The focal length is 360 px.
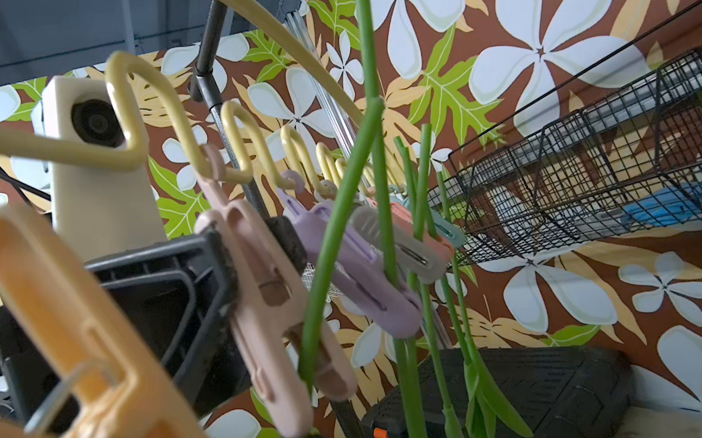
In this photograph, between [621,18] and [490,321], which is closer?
[621,18]

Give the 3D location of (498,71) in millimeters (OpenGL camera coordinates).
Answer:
(215, 206, -610)

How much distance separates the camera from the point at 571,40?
523 mm

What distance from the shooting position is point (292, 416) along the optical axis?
0.08 m

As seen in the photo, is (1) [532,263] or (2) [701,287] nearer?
(2) [701,287]

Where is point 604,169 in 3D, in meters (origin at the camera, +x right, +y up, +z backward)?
(0.328, 0.057, -0.542)

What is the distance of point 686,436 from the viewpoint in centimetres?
50.1

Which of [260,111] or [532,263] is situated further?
[260,111]

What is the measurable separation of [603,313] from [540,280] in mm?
97

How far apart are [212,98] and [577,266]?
1.920 ft

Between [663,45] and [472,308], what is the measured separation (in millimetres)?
529

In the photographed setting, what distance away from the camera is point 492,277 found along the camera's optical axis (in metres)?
0.76

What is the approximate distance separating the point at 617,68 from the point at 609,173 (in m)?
0.12

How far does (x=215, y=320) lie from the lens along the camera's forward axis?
8.6 cm

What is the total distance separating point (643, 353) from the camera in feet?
1.94

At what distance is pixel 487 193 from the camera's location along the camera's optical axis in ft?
2.27

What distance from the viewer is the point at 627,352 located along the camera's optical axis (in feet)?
2.00
